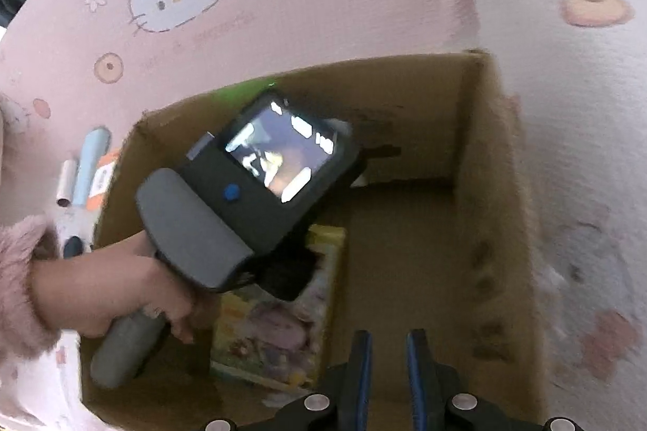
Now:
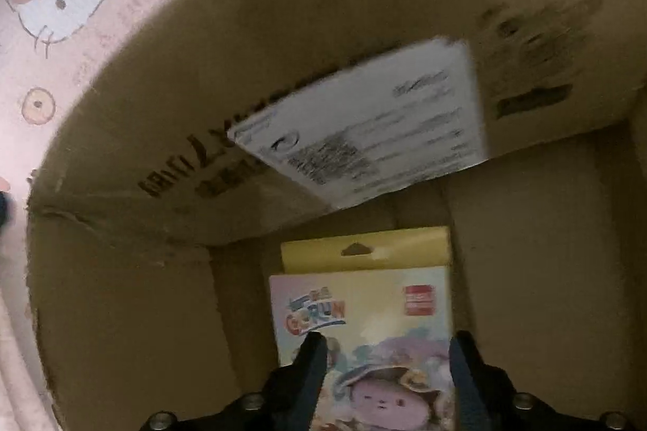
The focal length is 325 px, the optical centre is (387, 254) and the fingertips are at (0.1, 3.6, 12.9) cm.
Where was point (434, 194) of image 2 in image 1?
[341, 209]
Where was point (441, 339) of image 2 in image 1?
[324, 287]
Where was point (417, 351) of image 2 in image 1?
[307, 293]
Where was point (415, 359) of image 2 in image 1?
[305, 298]
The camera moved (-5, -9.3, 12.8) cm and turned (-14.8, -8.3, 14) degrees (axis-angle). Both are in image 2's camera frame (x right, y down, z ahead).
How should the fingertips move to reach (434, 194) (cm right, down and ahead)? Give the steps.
Same point in image 1: (341, 209)
Lens distortion: small
Without the rotation = (341, 209) rotated by (14.8, 8.3, -14) degrees = (366, 128)
Disparity in x = 366 - 434 = -68 px
Pixels from centre = 366 - 387 = -21 px
Depth = (focal length * move right - pixels from centre * move ahead) / disparity = (325 * (-5) - (-21) * 12.8) / (-68) = (-1625 - (-268.8)) / (-68) = -1356.2 / (-68) = 19.9 cm
Right of the camera = (x - centre x) * depth / focal length = (434 - 387) * 19.9 / 325 = 2.9 cm
Down from the camera = (y - centre y) * depth / focal length = (194 - 254) * 19.9 / 325 = -3.7 cm
Offset = (right, down, depth) - fingertips = (2.9, -3.7, 19.9) - (0.1, 3.6, 12.9) = (2.8, -7.3, 7.0) cm
Between the fingers? no
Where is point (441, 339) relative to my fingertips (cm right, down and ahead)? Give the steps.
Same point in image 1: (324, 287)
Lens distortion: small
Without the rotation = (324, 287) rotated by (14.8, 8.3, -14) degrees = (371, 212)
Disparity in y = 212 - 339 = -127 px
Pixels from centre = 212 - 254 = -42 px
Depth = (focal length * move down - pixels from centre * move ahead) / disparity = (325 * (-9.3) - (-42) * 12.8) / (-127) = (-3022.5 - (-537.6)) / (-127) = -2484.9 / (-127) = 19.6 cm
Right of the camera ~ 3.4 cm
Down from the camera ~ 5.3 cm
Offset = (right, down, depth) - fingertips = (3.4, 5.3, 19.6) - (0.1, 3.6, 12.9) = (3.3, 1.7, 6.7) cm
Between the fingers? no
